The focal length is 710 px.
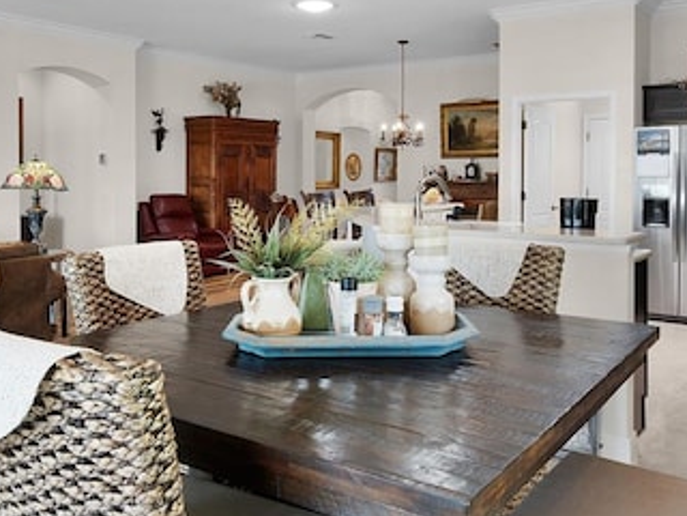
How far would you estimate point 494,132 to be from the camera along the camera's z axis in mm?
8649

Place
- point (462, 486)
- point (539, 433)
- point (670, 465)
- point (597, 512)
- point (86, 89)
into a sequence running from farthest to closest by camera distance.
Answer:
point (86, 89)
point (670, 465)
point (597, 512)
point (539, 433)
point (462, 486)

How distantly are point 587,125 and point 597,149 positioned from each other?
0.85 feet

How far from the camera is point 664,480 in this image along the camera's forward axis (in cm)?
171

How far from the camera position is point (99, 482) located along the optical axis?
105 centimetres

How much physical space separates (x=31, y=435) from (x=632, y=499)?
4.09 ft

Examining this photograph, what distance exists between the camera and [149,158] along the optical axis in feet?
27.1

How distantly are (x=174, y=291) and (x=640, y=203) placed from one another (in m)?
4.67

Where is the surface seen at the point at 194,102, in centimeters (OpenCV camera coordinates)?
(-185, -195, 868)

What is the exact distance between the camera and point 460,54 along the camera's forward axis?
8.69 metres

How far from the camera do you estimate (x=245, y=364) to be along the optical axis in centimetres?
175

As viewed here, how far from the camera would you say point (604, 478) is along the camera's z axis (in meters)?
1.71

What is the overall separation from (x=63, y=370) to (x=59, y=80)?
8.56m

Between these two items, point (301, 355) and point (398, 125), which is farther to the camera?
point (398, 125)

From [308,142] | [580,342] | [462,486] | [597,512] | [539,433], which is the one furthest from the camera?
[308,142]

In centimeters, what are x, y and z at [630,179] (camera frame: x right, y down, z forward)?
(245, -68, 599)

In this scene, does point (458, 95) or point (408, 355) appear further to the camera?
point (458, 95)

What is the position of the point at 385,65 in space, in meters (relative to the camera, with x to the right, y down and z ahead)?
(0.57, -2.59, 9.29)

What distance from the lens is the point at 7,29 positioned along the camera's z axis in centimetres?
645

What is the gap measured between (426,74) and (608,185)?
3.35 metres

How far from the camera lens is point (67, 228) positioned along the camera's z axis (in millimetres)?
8280

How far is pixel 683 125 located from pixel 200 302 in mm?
4940

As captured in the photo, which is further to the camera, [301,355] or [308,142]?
[308,142]
